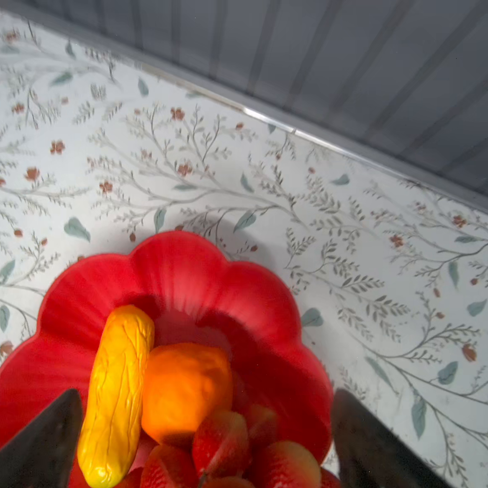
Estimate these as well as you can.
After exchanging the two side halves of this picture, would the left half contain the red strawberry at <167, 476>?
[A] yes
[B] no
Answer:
B
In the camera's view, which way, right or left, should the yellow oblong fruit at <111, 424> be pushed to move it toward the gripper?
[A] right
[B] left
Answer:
A
